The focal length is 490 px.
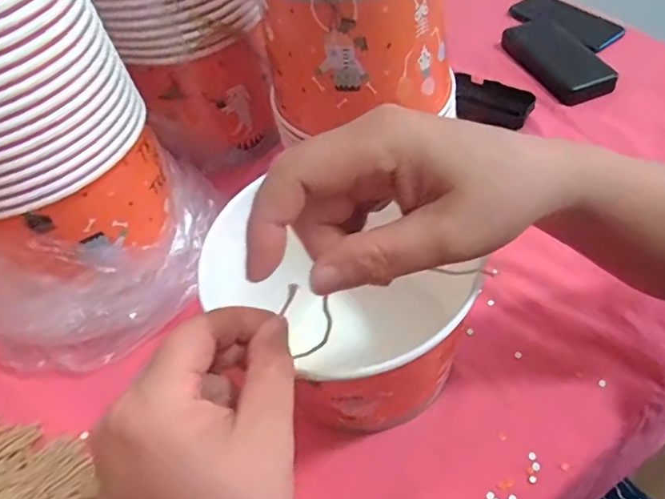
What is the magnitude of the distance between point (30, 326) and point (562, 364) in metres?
0.399

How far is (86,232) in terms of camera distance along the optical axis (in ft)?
1.274

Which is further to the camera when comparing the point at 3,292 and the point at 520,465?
the point at 3,292

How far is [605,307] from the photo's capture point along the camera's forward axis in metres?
0.370

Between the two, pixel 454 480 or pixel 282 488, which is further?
pixel 454 480

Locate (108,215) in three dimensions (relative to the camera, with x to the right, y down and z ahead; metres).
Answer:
(-0.160, -0.024, 0.396)

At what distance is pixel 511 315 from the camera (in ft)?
1.264

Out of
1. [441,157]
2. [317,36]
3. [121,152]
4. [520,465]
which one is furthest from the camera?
[121,152]

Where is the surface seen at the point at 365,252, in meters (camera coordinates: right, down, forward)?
(0.013, 0.001, 0.179)

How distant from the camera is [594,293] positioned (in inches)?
14.89

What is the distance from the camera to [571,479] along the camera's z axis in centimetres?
29.7

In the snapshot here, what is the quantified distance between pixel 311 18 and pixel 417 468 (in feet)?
1.032

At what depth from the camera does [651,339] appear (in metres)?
0.345

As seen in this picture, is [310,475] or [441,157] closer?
[441,157]

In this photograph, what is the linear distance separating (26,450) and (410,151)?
1.178 feet

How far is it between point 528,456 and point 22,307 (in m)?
0.378

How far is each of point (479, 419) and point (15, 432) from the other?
1.095 feet

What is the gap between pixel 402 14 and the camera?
334 millimetres

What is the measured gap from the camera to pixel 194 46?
441 millimetres

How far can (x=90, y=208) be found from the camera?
15.09 inches

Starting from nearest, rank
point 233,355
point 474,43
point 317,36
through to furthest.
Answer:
point 233,355 < point 317,36 < point 474,43

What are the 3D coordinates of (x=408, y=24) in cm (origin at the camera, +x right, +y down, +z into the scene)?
(5.5, -15.8, 34.2)

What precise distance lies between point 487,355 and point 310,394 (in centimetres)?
14.0
